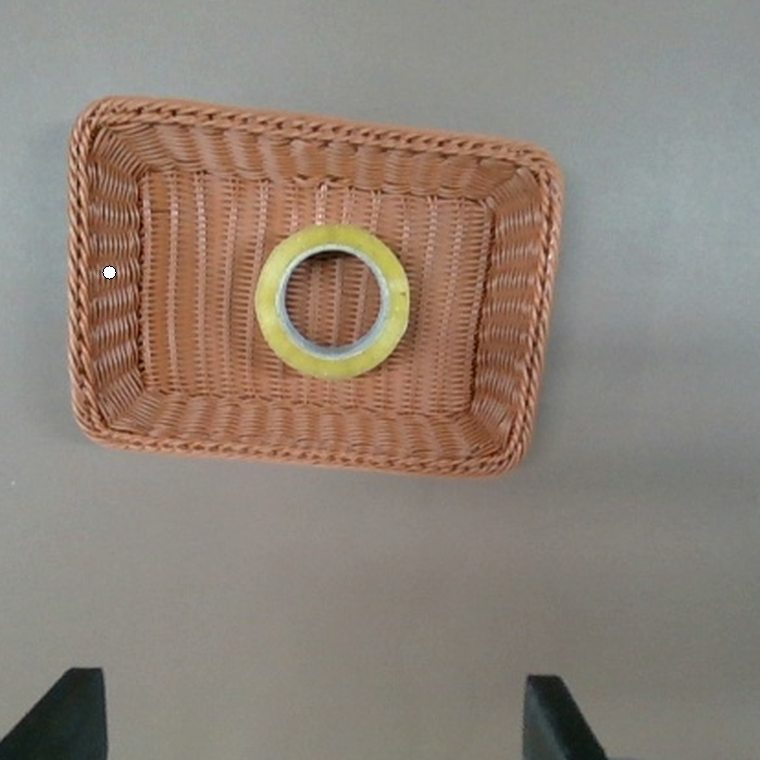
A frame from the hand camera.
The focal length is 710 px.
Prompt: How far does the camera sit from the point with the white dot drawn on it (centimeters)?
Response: ~53.0 centimetres.

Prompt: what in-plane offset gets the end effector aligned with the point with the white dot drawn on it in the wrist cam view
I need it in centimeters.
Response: Left: 17.9 centimetres, then up: 15.8 centimetres.

